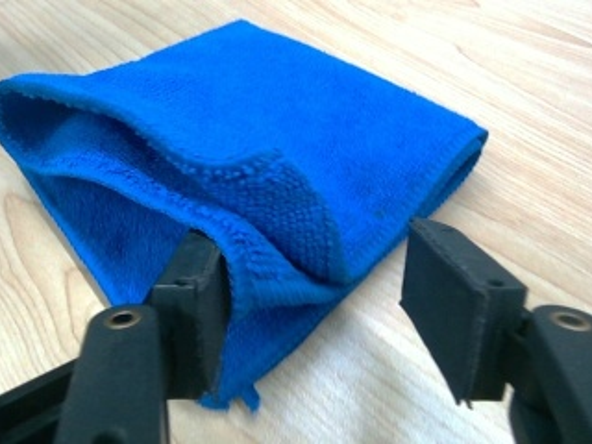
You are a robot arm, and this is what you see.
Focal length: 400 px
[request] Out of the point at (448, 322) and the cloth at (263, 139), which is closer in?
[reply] The point at (448, 322) is in front.
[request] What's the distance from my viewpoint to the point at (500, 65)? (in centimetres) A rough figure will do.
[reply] About 22 centimetres.
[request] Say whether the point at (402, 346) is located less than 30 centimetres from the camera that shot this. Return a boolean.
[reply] True
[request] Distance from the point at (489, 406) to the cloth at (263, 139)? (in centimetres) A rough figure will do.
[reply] About 12 centimetres apart.
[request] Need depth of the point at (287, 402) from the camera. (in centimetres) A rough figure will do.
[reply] 12 centimetres from the camera.
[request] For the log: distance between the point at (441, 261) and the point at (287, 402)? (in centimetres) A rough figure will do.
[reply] Somewhere around 7 centimetres.
